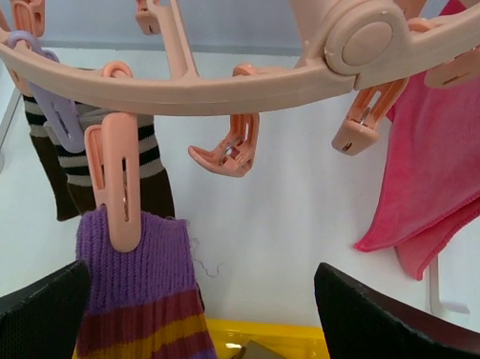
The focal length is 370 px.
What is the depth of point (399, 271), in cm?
44.1
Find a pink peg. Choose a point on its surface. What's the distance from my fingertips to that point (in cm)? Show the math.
Where the fingertips would meet: pixel (199, 271), depth ≈ 14.9 cm
Pink peg: pixel (115, 193), depth ≈ 13.9 cm
Ahead = object depth − fingertip depth = 13.9 − 14.9 = -1.0 cm
Right of the fingertips ≈ -3.1 cm
Down from the fingertips ≈ -3.0 cm
Distance = √(ahead² + right² + down²) = √((-1.0)² + (-3.1)² + (-3.0)²) = 4.4 cm
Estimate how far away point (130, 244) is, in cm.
14.8
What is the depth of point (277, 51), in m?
0.599
